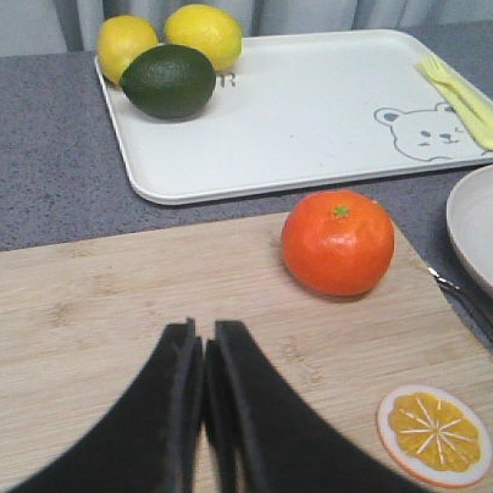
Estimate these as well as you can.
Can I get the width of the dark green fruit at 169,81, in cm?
7.0 centimetres
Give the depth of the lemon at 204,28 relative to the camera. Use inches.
23.2 inches
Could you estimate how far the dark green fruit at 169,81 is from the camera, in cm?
51.8 centimetres
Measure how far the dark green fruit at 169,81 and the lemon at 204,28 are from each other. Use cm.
10.2 centimetres
